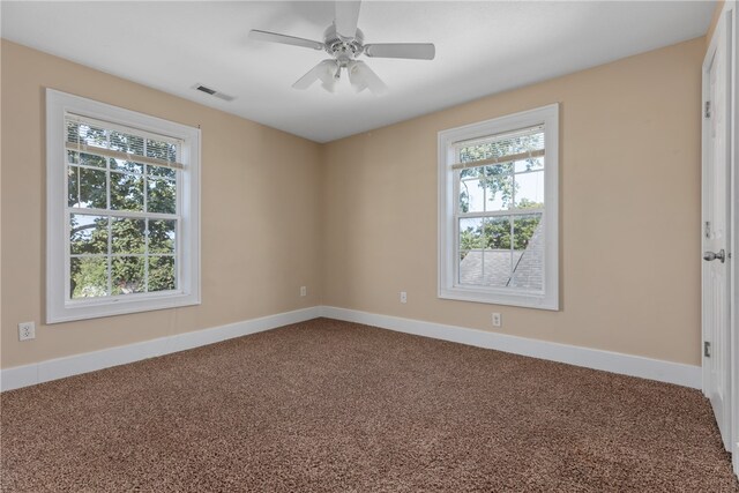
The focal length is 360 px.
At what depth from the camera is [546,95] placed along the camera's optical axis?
3051mm

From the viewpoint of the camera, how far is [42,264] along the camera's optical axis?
2570 mm

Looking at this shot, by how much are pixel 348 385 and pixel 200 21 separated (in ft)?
8.37

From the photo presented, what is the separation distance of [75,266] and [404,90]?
308 cm

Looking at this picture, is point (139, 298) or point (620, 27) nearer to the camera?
point (620, 27)

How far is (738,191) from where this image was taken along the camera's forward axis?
1.52 meters

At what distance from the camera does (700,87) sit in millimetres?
2406

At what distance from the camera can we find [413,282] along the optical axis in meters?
3.95

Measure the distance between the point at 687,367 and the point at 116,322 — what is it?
4.28 metres

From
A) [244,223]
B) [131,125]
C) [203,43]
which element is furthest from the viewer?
[244,223]

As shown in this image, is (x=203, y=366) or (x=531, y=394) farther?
(x=203, y=366)

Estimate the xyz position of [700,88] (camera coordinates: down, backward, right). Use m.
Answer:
(-1.06, -2.41, 2.22)

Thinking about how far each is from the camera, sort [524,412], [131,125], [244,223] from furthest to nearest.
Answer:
[244,223] → [131,125] → [524,412]

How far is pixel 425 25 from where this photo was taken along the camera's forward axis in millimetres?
2281

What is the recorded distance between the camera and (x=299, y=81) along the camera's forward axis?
97.7 inches

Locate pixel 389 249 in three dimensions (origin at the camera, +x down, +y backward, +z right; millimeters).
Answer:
(40, -4176, 235)

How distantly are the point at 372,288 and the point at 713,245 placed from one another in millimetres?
3023

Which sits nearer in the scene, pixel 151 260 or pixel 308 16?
pixel 308 16

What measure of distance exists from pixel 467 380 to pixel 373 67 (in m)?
2.48

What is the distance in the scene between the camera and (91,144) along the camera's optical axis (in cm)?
286

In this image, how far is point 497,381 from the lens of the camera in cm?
255

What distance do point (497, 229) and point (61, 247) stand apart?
3596 mm

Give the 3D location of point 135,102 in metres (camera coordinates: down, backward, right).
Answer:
(-1.24, -3.07, -2.00)
